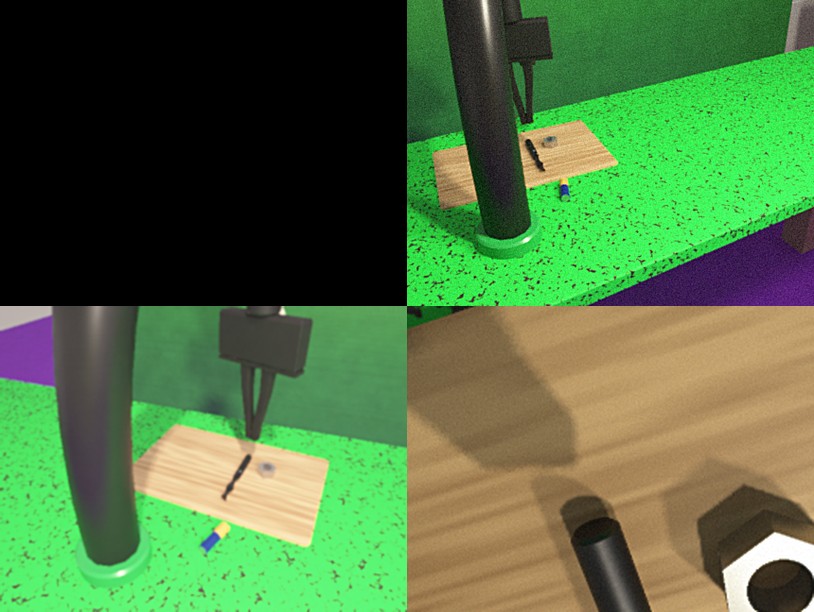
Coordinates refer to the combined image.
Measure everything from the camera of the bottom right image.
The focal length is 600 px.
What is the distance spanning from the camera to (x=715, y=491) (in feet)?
0.472

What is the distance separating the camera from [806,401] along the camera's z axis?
135 millimetres

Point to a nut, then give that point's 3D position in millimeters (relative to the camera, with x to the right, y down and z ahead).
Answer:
(784,600), at (44, 35, 146)

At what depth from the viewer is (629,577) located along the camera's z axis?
14.2 centimetres

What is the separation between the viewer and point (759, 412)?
0.448 feet
